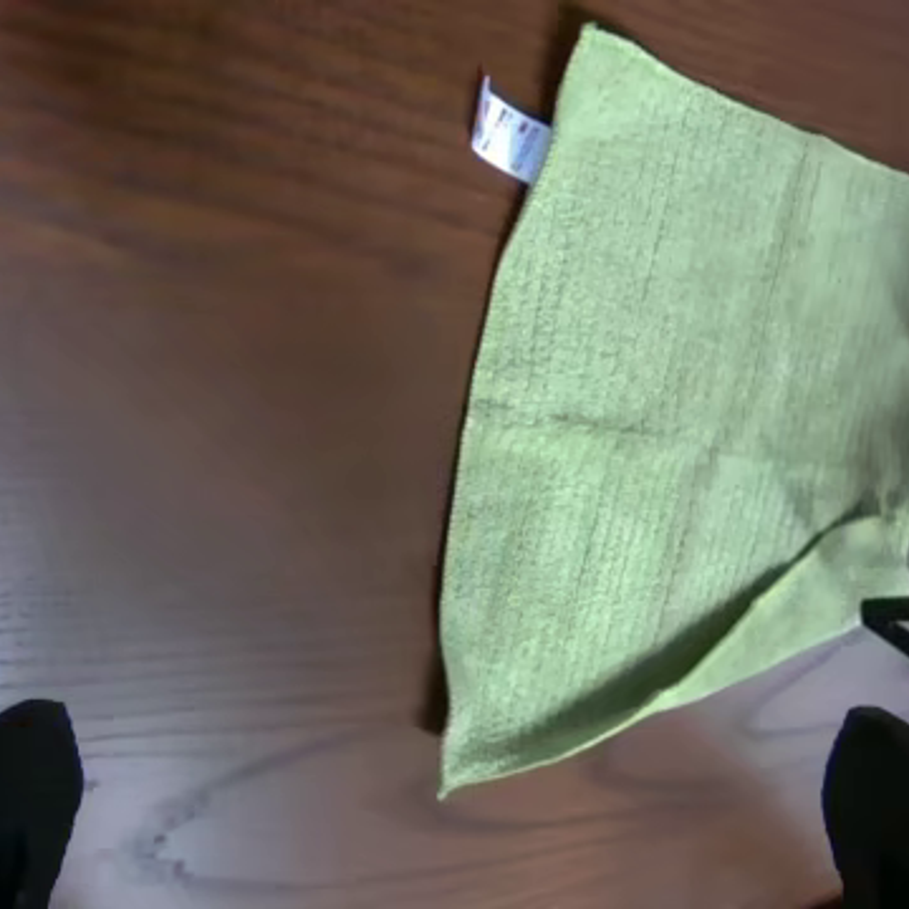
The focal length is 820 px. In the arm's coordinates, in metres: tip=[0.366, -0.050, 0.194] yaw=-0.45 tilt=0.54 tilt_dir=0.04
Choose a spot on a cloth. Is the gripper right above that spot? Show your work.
Cloth: at (748, 281)
Spot straight below the gripper: (152, 441)
Offset right in the picture ≈ 0.265 m
Offset up in the picture ≈ 0.054 m
Picture right, in the arm's axes = (cos(yaw), sin(yaw)) = (cos(-0.45), sin(-0.45)) = (0.900, -0.435)
Picture up, in the arm's axes = (-sin(yaw), cos(yaw)) = (0.435, 0.900)
Move = offset right × picture right + offset up × picture up = 0.265 × (0.900, -0.435) + 0.054 × (0.435, 0.900) = (0.262, -0.067) m
Goal = tip + move = (0.366, -0.050) + (0.262, -0.067) = (0.628, -0.117) m
Distance to move = √(0.262² + (-0.067)²) = 0.270 m
Lined up (within 0.02 m)? 0.270 ≥ 0.02, so no
